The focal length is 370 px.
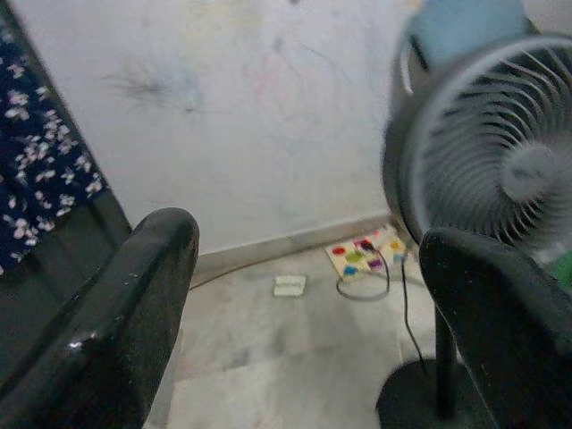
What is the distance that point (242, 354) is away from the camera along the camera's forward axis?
102.8 centimetres

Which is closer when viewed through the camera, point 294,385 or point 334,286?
point 294,385

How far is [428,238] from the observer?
100 mm

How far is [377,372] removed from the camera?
90.4cm

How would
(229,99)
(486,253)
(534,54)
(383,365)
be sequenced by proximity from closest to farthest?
1. (486,253)
2. (534,54)
3. (383,365)
4. (229,99)

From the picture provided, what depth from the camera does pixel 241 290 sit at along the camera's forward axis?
4.058ft

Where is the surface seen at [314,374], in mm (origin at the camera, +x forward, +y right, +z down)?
(936, 66, 410)

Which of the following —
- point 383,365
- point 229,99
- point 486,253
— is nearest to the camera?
point 486,253

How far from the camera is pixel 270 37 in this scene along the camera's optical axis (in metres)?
1.01

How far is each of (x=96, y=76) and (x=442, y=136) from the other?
3.281 feet

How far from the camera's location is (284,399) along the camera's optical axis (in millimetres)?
898

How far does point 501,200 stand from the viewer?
0.39 metres

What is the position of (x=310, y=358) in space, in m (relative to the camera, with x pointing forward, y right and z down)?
(0.974, 0.059, 0.385)

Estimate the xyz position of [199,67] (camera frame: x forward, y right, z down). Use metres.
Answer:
(1.031, -0.252, -0.418)

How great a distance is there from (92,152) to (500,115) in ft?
3.67

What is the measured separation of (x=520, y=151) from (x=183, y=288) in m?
0.39

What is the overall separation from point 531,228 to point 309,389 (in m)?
0.69

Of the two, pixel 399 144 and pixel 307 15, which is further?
pixel 307 15

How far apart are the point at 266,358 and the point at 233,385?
110mm

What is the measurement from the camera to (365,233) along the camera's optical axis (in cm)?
133.5

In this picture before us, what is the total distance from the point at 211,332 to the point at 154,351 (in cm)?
111.2

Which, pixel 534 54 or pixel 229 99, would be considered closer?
pixel 534 54

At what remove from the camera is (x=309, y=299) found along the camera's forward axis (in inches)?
44.95
